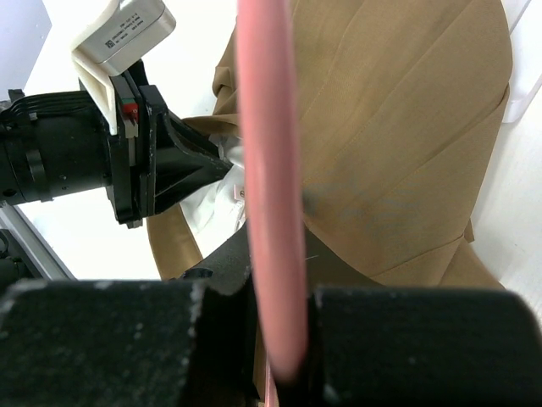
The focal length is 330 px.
Q1. Estimate the distance that separates the spot at pixel (432,222) and the spot at pixel (38,116). Use mm. Number only.
A1. 265

Q2. What is the distance between the camera and the spot at pixel (420,97) (mm)? Number only.
A2. 249

Q3. For the spot at pixel (153,210) and the spot at pixel (38,116), which is farther from the camera?
A3. spot at pixel (153,210)

Q4. How far off is the skirt at (398,127) from whoever took this picture (mm)? Number only.
A4. 256

